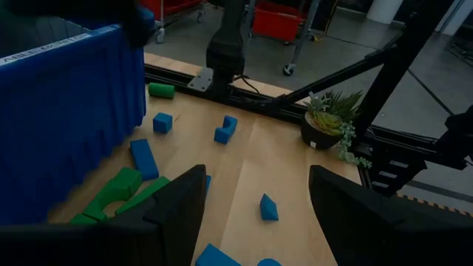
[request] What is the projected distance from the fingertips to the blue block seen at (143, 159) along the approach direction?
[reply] 0.275m
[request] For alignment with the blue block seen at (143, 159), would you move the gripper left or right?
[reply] Left
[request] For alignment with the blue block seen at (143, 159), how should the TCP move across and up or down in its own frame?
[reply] Left 0.174m; down 0.124m
